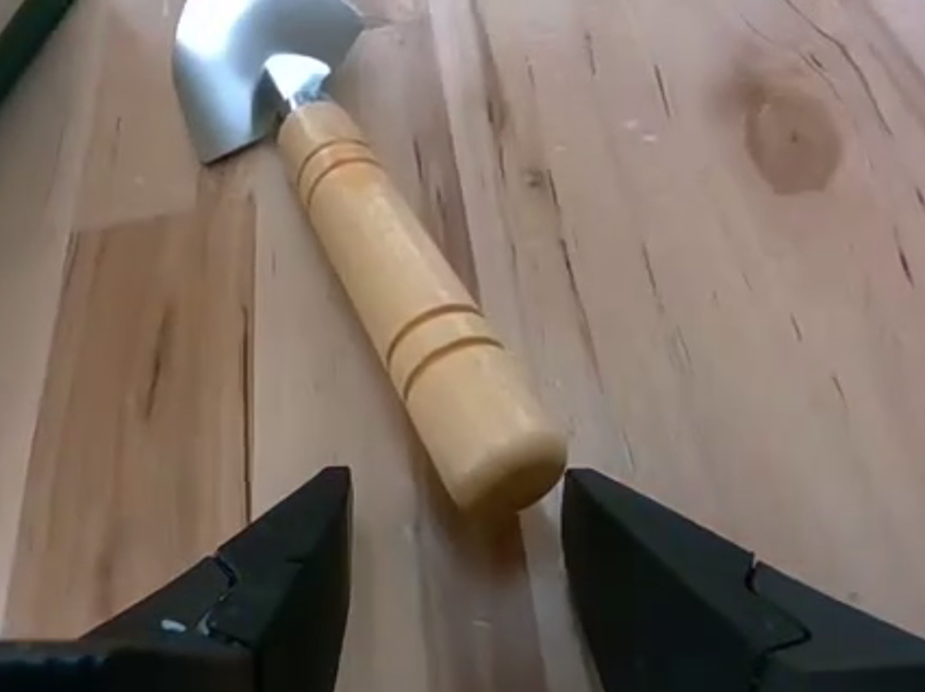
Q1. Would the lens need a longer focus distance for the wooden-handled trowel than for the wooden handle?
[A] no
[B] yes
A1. B

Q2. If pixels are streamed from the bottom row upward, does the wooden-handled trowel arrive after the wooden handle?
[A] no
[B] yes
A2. B

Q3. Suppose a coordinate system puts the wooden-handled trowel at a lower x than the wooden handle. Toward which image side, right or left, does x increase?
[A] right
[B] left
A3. A

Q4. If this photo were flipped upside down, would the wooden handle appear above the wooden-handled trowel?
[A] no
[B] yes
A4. B

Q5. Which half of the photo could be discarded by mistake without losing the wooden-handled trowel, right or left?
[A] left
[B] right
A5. B

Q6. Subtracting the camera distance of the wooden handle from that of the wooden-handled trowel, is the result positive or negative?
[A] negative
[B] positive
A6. B

